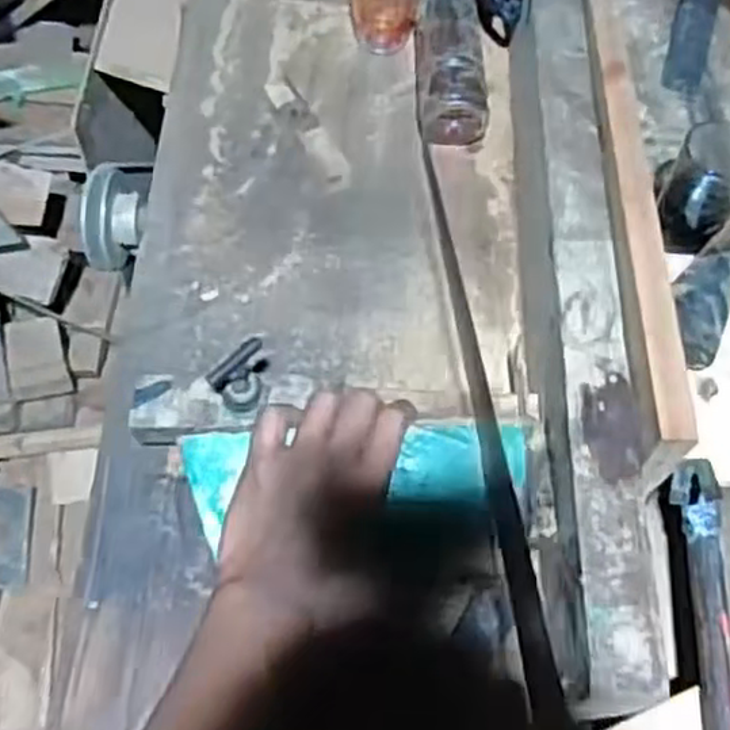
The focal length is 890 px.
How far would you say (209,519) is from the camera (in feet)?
1.840

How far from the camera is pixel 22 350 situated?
1341 mm

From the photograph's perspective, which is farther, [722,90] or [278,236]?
[722,90]

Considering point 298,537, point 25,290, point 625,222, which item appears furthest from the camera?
point 25,290

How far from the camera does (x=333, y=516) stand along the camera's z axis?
1.722 feet

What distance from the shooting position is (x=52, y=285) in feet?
4.208

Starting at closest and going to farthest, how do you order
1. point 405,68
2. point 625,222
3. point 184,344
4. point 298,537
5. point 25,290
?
point 298,537 → point 625,222 → point 184,344 → point 405,68 → point 25,290

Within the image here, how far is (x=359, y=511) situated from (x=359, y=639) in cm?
7.1

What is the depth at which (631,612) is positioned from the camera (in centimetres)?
49.8

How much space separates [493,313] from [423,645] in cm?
27.6

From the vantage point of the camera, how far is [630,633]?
0.493 meters

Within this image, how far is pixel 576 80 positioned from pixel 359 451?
35.3 cm

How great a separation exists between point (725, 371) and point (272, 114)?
44.1cm

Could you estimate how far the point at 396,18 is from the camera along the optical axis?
31.32 inches

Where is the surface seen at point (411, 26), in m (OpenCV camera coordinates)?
(0.043, -0.315, 0.797)

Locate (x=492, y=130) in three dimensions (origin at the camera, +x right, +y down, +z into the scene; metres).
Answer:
(0.117, -0.215, 0.792)

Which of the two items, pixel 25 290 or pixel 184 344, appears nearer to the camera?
pixel 184 344

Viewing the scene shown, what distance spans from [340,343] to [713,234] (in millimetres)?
314

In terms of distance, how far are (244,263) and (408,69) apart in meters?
0.261

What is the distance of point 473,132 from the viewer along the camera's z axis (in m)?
0.765

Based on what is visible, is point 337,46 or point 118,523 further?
point 337,46

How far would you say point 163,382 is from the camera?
1.996ft

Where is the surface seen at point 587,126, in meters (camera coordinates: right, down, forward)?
(0.171, -0.184, 0.660)
